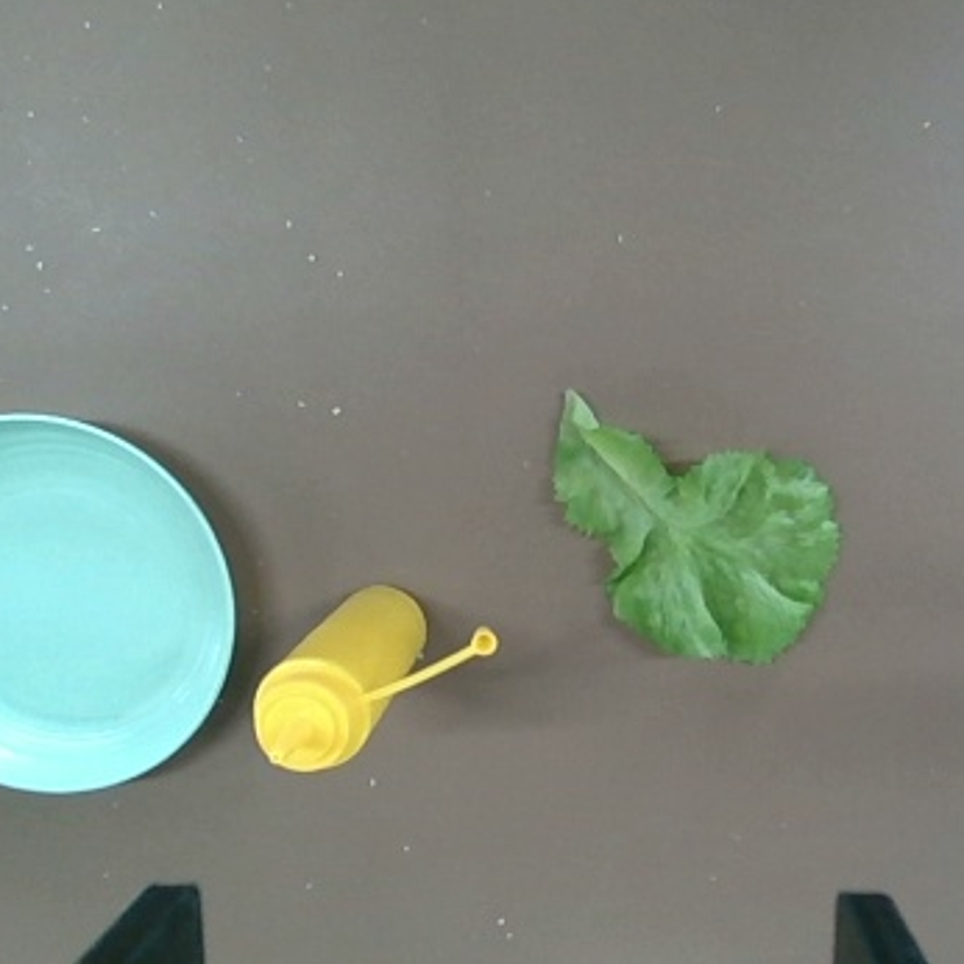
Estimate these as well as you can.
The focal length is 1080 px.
Which side edge of the image does the green lettuce leaf fail to be nearer to than the yellow squeeze bottle located at (324,695), left or right?
(1) right (2) left
(2)
If the yellow squeeze bottle located at (324,695) and the green lettuce leaf traded places, would the yellow squeeze bottle located at (324,695) then be on the left or right of the green lettuce leaf in the photo?
(1) left (2) right
(2)
Tearing strips off a print of this image starting at its top, which of the yellow squeeze bottle located at (324,695) or the green lettuce leaf is torn away first?
(1) the yellow squeeze bottle (2) the green lettuce leaf
(2)
Moving your eyes upward from the bottom of the picture, which do you hit first: the yellow squeeze bottle located at (324,695) or the green lettuce leaf?
(1) the green lettuce leaf (2) the yellow squeeze bottle
(2)
